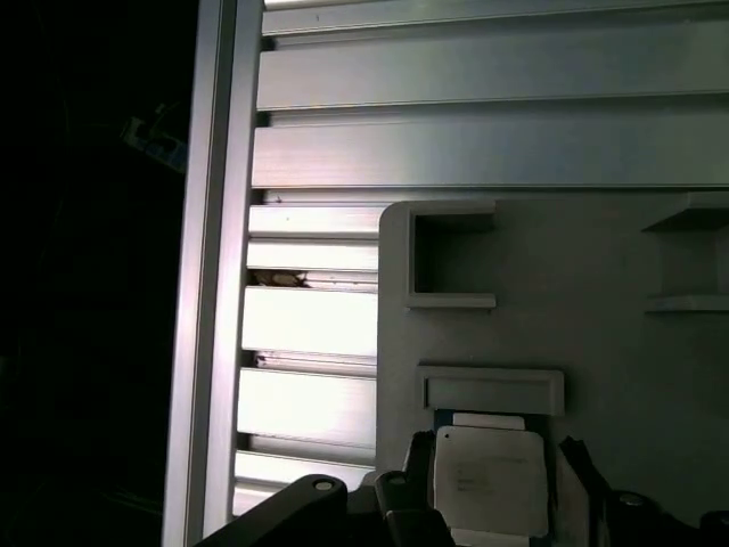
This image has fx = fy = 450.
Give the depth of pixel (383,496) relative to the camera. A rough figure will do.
about 10 centimeters

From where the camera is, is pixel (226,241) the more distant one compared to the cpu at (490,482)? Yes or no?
yes

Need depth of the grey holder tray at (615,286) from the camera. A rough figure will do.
about 16 centimeters

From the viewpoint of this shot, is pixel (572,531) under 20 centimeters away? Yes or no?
yes

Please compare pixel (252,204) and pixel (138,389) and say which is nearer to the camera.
pixel (252,204)

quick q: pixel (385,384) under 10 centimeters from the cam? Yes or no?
no

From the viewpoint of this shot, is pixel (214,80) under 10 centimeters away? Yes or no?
no

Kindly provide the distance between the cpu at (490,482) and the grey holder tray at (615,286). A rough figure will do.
about 8 centimeters

